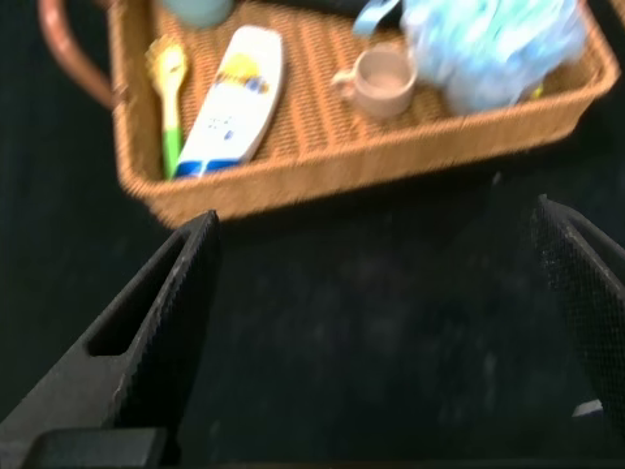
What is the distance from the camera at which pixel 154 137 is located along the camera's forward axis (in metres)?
0.385

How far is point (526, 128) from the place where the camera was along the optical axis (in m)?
0.349

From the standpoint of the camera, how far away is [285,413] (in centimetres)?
31.6

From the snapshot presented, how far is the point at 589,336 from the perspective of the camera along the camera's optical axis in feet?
0.294

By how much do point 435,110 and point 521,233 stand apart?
14.1cm

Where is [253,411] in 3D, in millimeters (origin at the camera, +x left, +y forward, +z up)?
(44, 319, -132)

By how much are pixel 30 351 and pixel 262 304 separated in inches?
7.36

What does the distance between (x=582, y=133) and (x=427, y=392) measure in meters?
0.281

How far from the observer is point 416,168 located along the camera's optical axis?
37.3 centimetres

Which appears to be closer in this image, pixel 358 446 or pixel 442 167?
pixel 358 446

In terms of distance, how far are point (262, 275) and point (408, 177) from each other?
0.157 metres

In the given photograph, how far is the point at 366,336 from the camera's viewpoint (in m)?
0.332

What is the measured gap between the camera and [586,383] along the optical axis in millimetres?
303

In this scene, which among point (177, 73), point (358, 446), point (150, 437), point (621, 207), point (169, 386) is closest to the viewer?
point (150, 437)

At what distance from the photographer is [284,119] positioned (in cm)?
40.5

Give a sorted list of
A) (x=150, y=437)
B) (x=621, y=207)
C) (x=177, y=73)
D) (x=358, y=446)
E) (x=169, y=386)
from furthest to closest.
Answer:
(x=177, y=73) > (x=621, y=207) > (x=358, y=446) > (x=169, y=386) > (x=150, y=437)

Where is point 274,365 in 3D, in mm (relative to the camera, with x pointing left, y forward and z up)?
(29, 330, -102)

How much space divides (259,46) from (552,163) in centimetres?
29.2

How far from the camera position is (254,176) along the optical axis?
0.330 metres

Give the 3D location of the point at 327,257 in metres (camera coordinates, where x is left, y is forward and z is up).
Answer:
(-0.013, 0.360, -0.019)

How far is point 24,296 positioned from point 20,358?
2.05 inches

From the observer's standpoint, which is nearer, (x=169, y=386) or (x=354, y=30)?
(x=169, y=386)

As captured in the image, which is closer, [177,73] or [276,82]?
[276,82]
